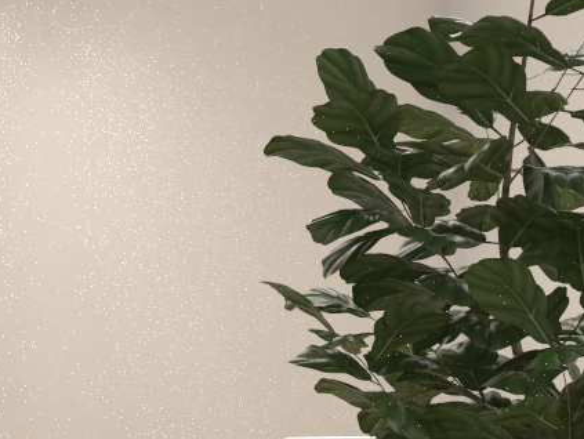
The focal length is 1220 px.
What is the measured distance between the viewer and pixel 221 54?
3787 mm

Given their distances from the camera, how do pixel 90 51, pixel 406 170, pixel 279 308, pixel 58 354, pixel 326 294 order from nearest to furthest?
pixel 406 170 → pixel 326 294 → pixel 58 354 → pixel 90 51 → pixel 279 308

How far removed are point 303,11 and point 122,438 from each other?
152 cm

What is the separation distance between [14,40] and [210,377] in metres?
1.11

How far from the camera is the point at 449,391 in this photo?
121 centimetres

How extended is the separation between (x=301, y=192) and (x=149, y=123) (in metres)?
0.58

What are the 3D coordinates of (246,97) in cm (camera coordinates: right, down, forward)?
(-14, -38, 382)

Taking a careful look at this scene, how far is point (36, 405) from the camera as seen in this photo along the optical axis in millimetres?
3225

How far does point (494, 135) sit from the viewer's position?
4194 mm

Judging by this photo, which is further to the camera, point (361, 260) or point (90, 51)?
point (90, 51)

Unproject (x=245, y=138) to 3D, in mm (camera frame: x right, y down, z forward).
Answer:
(-146, -247, 3792)

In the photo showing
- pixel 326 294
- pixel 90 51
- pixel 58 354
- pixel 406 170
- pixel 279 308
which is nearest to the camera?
pixel 406 170

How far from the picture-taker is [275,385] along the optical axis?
372 centimetres

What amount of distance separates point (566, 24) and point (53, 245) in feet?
5.87

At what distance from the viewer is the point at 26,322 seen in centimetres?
325

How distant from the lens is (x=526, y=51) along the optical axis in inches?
44.5

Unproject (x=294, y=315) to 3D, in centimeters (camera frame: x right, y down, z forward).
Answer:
(1, 30, 380)

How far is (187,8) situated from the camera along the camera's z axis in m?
3.73

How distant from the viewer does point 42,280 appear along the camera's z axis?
329 cm

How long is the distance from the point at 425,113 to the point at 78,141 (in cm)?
223

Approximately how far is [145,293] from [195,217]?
29 centimetres

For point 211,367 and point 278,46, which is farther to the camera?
point 278,46

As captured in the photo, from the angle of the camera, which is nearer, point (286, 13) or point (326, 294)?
point (326, 294)
